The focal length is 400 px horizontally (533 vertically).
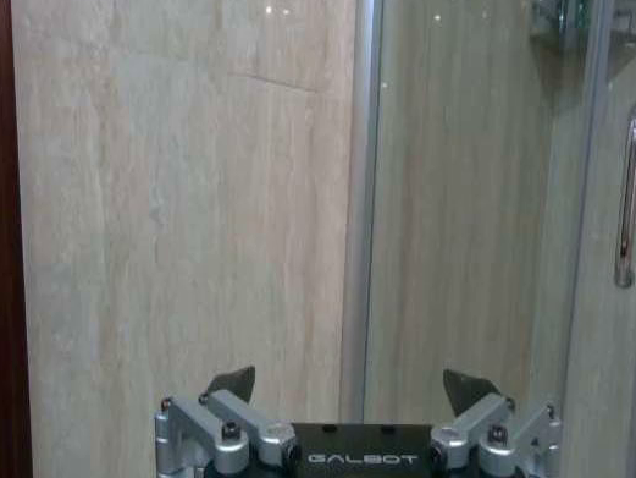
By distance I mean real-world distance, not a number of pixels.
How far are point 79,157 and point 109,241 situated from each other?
0.084 m

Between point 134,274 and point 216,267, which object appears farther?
point 216,267

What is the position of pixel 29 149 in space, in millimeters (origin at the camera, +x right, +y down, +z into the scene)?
(-330, -76, 470)

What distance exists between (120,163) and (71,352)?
19.0 cm

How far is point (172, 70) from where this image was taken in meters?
0.550

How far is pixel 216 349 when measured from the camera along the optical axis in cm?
61.8

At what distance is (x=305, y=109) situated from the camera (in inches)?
26.08

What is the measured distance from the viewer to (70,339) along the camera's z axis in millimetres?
511

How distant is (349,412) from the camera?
0.766 metres

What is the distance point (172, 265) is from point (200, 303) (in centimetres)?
5.9

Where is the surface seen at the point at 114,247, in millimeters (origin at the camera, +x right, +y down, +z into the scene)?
(-264, 8, 529)

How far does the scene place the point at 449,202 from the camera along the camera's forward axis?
705 mm

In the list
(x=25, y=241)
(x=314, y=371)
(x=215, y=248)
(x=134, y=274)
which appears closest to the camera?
(x=25, y=241)

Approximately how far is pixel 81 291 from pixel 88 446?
15.7 cm

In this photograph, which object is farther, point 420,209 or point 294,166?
point 420,209

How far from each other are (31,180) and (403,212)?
573 mm

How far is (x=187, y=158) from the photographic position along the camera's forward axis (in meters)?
0.570

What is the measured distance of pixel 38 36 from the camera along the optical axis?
0.467m

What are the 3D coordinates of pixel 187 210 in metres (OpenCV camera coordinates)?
(-0.185, -0.030, 0.576)

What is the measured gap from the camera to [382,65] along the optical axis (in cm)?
73.6

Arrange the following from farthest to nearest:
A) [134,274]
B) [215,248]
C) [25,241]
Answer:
[215,248] → [134,274] → [25,241]

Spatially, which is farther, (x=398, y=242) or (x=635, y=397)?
(x=398, y=242)

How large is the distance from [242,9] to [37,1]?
0.249 m
